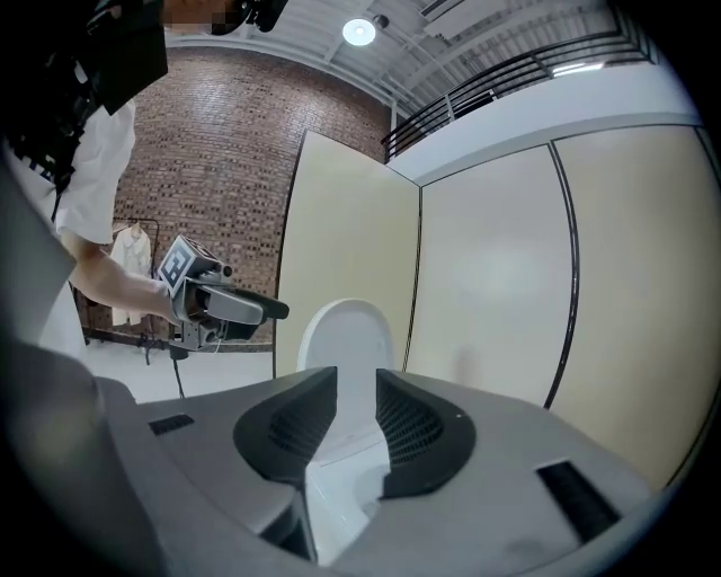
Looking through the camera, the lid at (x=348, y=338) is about 533 millimeters away.
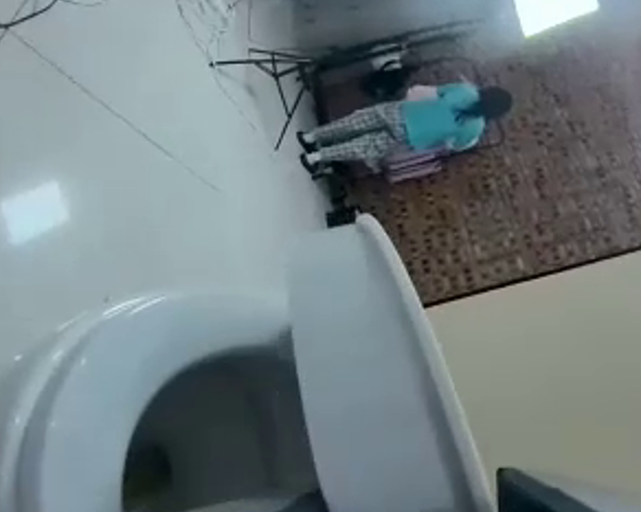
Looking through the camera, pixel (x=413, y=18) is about 2738 millimeters away.
